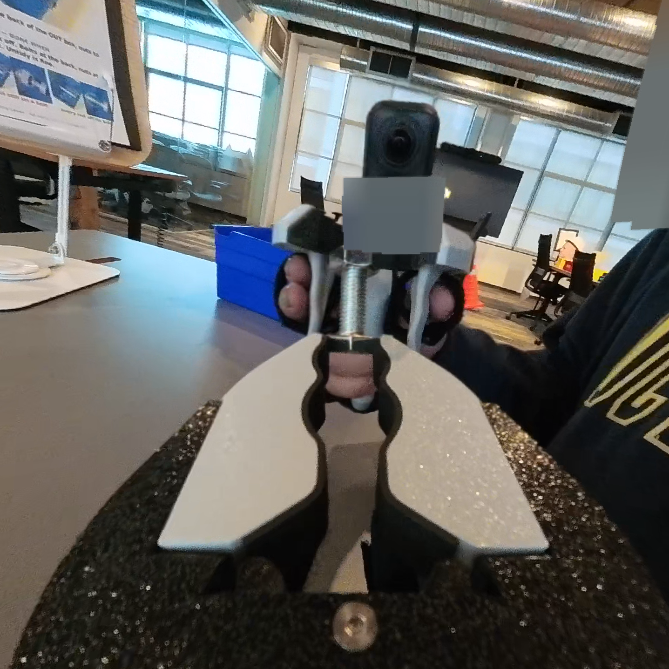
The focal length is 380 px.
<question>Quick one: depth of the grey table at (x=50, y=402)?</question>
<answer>0.274 metres</answer>
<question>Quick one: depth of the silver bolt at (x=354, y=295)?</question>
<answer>0.136 metres</answer>
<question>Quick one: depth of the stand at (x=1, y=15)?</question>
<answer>0.423 metres</answer>
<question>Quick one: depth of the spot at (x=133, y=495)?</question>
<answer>0.070 metres</answer>
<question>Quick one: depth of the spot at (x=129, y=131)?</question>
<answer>0.526 metres</answer>
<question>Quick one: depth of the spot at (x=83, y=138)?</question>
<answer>0.474 metres</answer>
